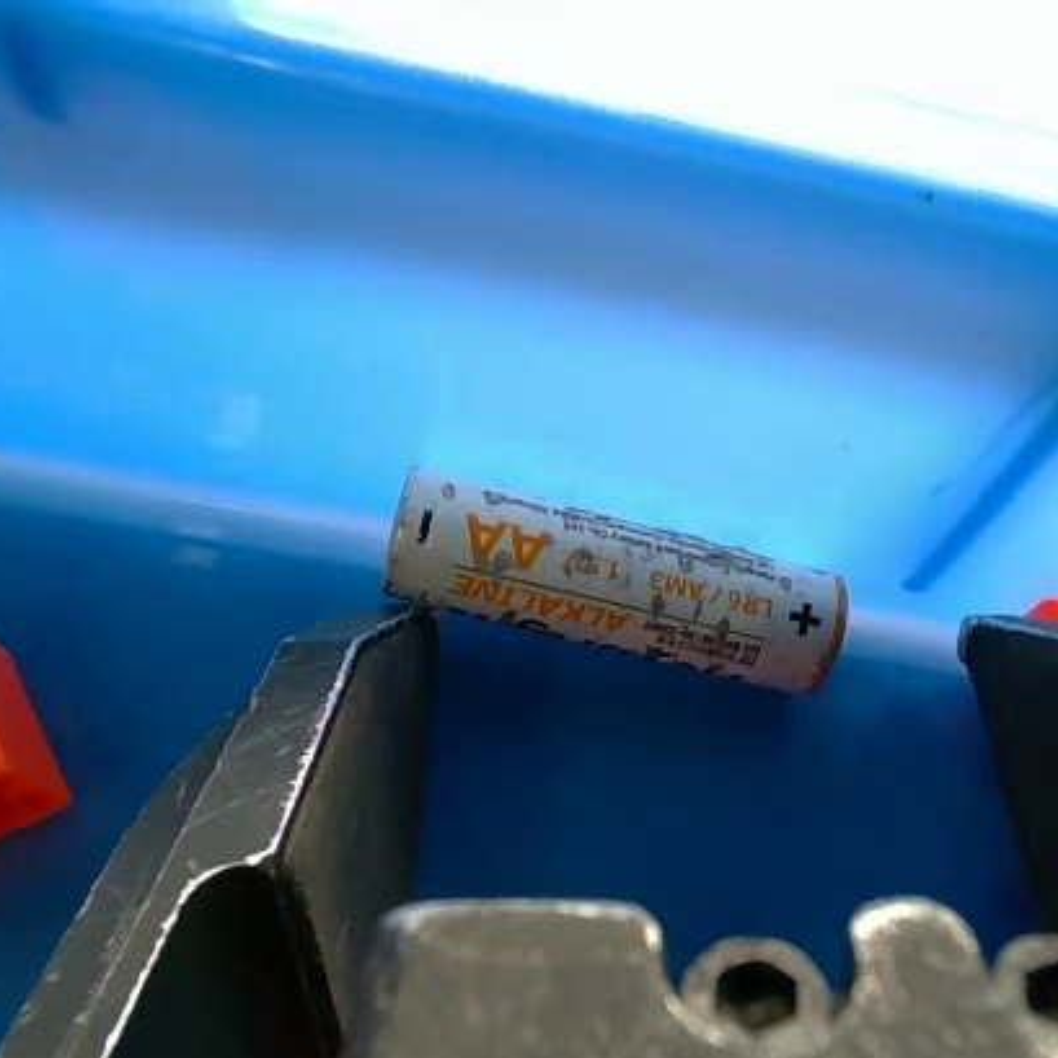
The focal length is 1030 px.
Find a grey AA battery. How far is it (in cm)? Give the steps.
Position in the image: (614, 578)
Edges: (394, 530), (841, 640)
Apparent size = √((841 − 394)² + (640 − 530)²) = 460 px
Physical size ≈ 4.6 cm
Distance = focal length × physical size / apparent size = 1030 × 4.6 / 460 = 10.3 cm
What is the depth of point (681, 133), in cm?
6.5
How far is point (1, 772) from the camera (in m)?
0.08
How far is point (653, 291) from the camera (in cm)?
7.9
